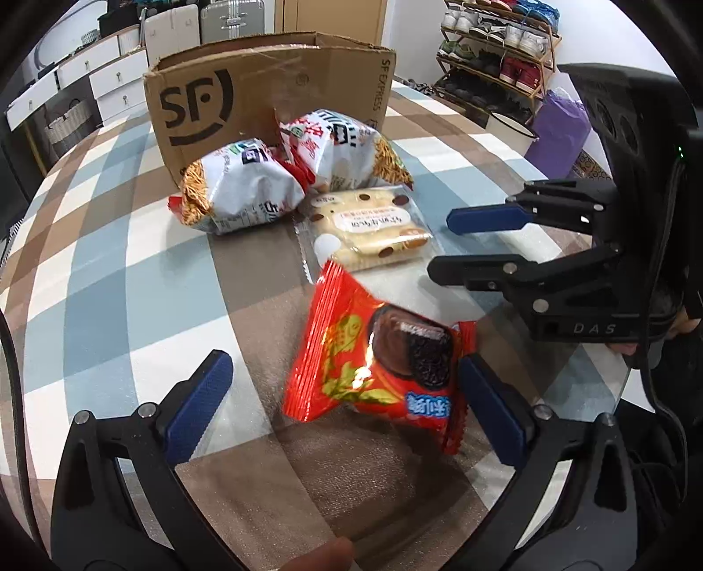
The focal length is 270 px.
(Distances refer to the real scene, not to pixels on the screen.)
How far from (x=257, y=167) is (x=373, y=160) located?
0.301ft

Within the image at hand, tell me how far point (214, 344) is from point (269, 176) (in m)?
0.11

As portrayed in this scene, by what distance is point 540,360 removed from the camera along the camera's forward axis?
6.14 inches

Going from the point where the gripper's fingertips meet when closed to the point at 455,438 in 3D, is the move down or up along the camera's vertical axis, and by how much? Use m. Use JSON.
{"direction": "down", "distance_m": 0.042}

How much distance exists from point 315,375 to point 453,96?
7.582 ft

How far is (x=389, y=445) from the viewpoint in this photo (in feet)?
0.40

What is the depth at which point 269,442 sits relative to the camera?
120 millimetres

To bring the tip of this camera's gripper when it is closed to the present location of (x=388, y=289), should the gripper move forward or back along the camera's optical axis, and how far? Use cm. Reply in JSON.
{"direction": "forward", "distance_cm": 4.7}

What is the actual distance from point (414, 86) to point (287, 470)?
2881mm

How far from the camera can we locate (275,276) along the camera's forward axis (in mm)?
180

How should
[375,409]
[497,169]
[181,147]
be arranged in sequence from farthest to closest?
[497,169]
[181,147]
[375,409]

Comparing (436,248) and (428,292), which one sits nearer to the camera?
(428,292)

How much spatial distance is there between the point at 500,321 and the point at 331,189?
0.16 m

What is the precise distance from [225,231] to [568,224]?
22.9cm

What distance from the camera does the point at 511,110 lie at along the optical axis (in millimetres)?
1399

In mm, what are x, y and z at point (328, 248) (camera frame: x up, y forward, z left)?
(17, 170, 10)

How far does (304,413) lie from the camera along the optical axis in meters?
0.11

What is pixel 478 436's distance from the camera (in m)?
0.12

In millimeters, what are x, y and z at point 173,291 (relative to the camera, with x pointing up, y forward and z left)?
(-12, 169, 125)

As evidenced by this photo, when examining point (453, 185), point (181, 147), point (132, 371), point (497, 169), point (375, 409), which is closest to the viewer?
point (375, 409)

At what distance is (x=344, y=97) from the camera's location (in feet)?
0.72

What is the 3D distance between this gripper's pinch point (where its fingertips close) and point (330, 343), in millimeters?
12

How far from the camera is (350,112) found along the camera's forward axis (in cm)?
24.1

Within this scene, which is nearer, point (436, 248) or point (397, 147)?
point (436, 248)

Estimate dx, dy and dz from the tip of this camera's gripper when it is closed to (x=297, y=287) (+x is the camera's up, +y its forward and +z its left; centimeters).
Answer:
(2.7, 4.4, 3.1)

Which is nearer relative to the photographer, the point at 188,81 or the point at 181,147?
the point at 188,81

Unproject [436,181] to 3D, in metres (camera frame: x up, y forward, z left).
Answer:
(0.107, 0.284, -0.104)
